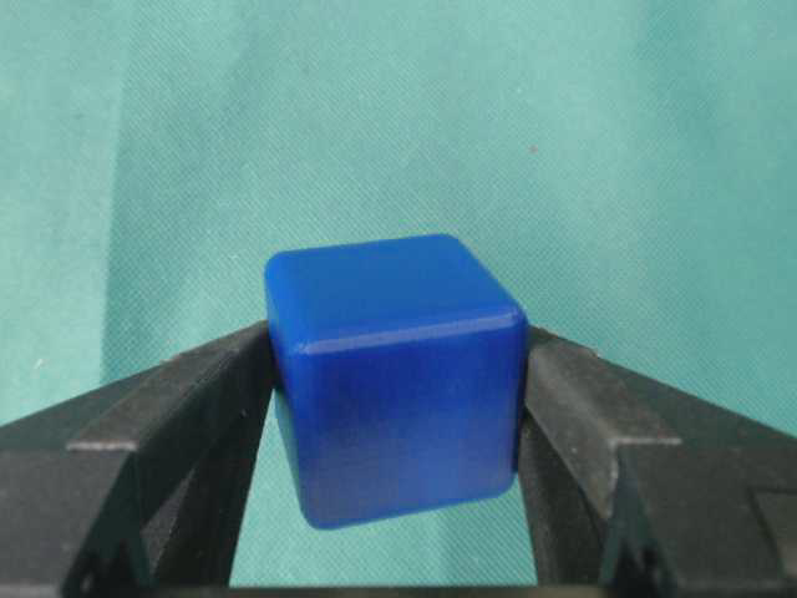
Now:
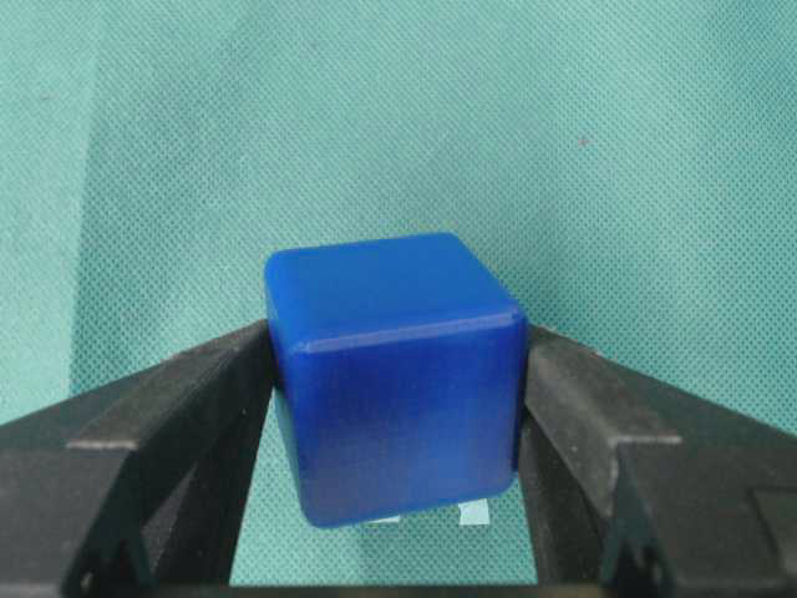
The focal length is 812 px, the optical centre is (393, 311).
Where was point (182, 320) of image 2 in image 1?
[197, 303]
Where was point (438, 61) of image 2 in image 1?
[411, 84]
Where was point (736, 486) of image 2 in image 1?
on the gripper
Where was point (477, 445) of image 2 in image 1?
moved
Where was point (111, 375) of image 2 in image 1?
[137, 348]
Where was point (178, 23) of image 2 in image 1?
[191, 52]
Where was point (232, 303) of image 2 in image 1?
[239, 288]
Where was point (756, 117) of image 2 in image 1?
[676, 129]
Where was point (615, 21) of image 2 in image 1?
[558, 50]
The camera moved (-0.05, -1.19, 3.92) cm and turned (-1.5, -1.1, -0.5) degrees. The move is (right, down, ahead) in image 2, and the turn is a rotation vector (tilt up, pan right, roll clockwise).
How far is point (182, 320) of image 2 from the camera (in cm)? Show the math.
Same point in image 1: (197, 303)
Lens distortion: small
Without the rotation = (197, 303) rotated by (1.5, 1.1, 0.5) degrees = (213, 280)
Shift in y = 280 - 320 = -40 px
Pixels from centre = 280 - 311 = -31 px
Depth = (focal length · move down - pixels from centre · move ahead) / shift = (812 · (-1.19) - (-31) · 3.92) / (-40) = (-966.28 - (-121.52)) / (-40) = -844.76 / (-40) = 21.1 cm
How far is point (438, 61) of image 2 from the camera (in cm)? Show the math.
Same point in image 1: (411, 84)
Lens distortion: small
Without the rotation = (411, 84) rotated by (1.5, 1.1, 0.5) degrees = (429, 61)
Shift in x = 429 - 438 = -9 px, too small to triangulate
Estimated depth ≈ 21.3 cm
